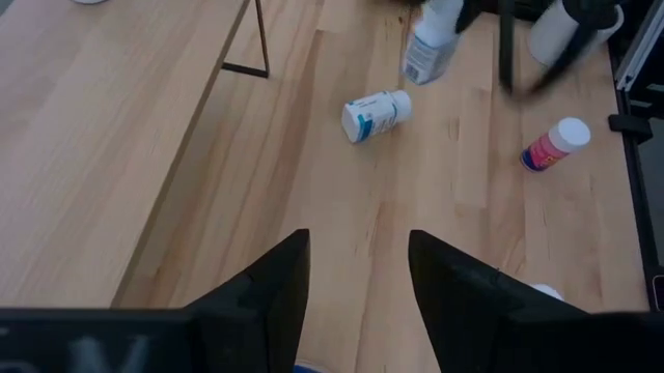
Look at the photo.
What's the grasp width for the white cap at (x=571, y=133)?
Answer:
Approximately 41 mm
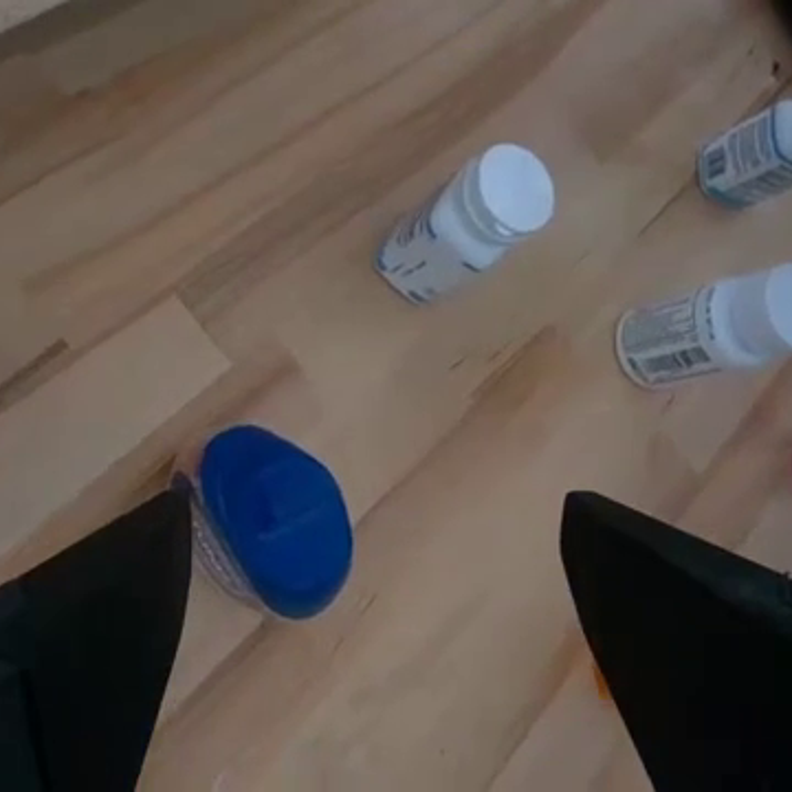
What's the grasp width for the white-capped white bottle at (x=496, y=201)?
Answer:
Approximately 39 mm
